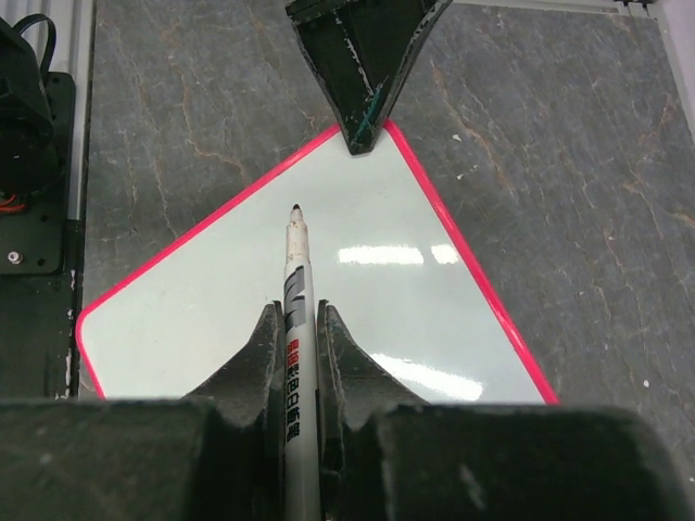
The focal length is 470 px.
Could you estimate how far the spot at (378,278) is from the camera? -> approx. 26.9 centimeters
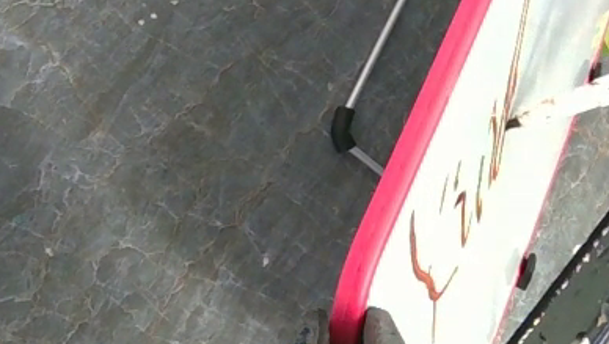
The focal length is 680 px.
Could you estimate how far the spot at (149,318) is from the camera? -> approx. 32.2 centimeters
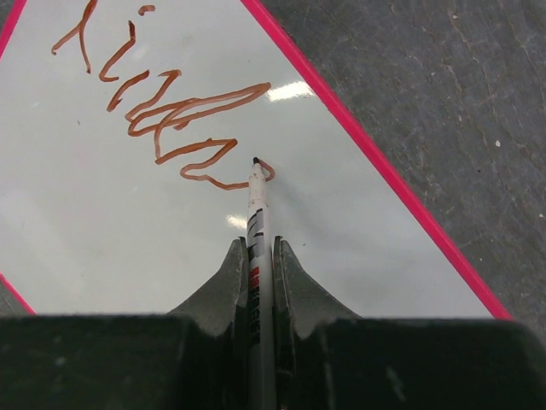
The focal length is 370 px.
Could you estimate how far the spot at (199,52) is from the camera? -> approx. 17.8 centimeters
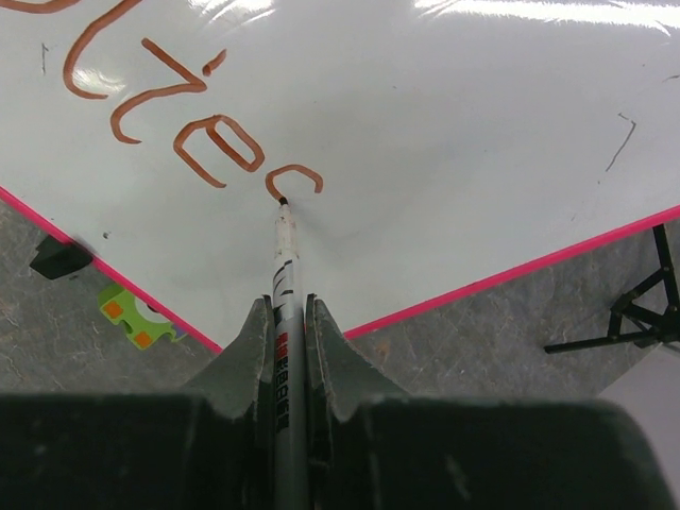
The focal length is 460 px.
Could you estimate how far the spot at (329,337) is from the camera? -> approx. 10.4 centimeters
